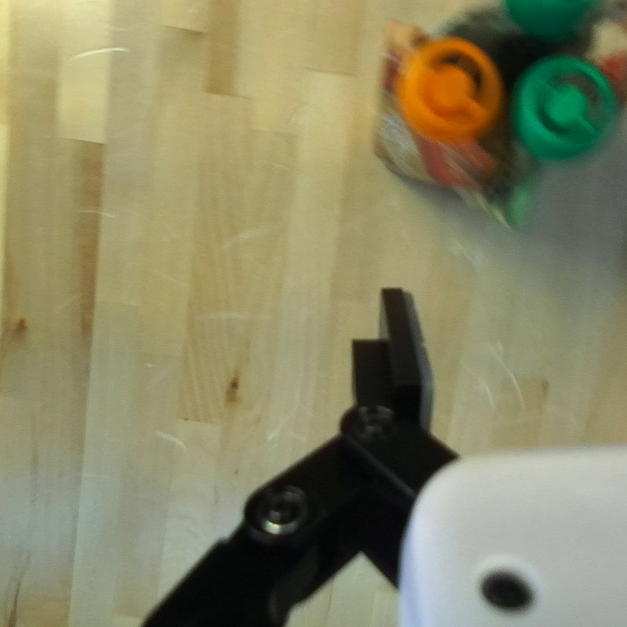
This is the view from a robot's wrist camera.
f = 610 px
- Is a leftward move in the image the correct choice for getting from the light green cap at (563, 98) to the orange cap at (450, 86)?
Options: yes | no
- yes
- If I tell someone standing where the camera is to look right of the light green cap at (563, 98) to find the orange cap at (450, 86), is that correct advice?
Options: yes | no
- no
